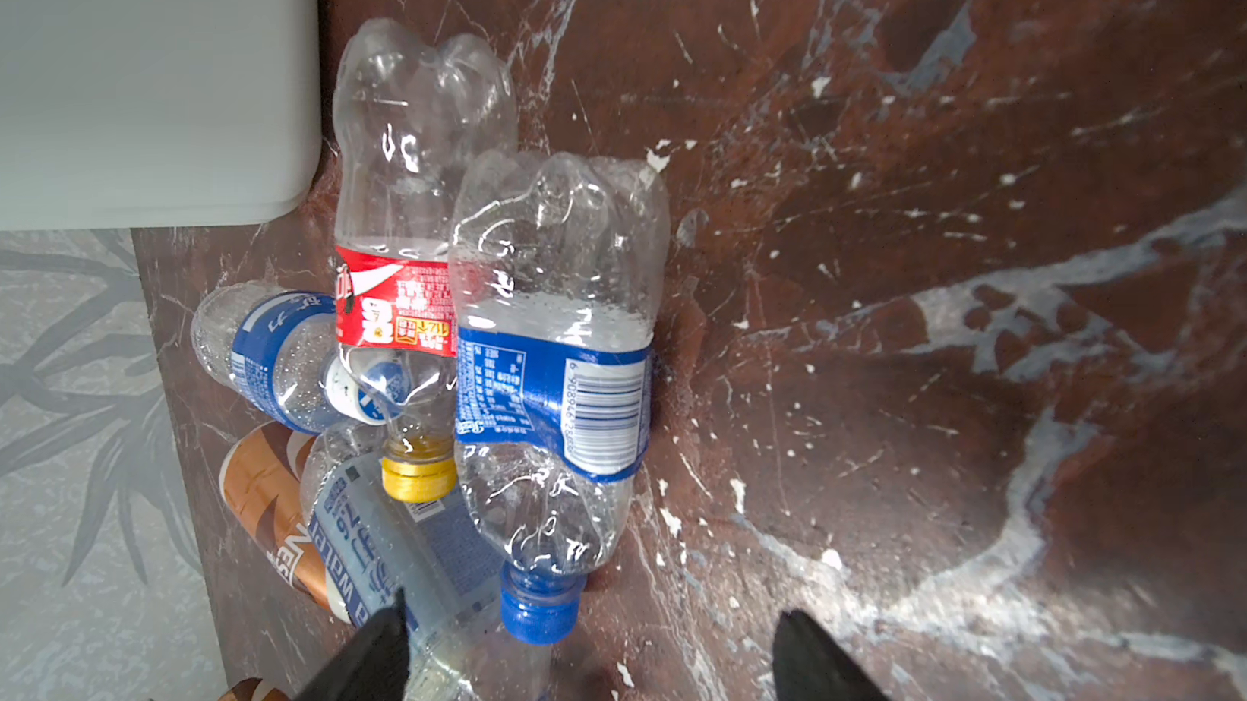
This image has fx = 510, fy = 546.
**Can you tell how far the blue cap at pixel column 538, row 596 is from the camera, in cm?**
18.1 cm

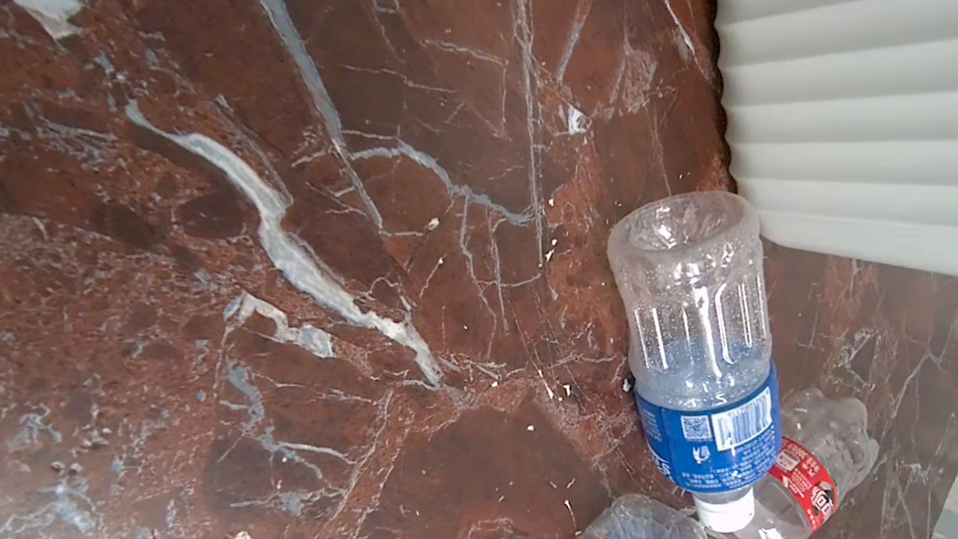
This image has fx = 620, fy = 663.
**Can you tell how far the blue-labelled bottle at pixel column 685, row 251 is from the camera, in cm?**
24.2 cm

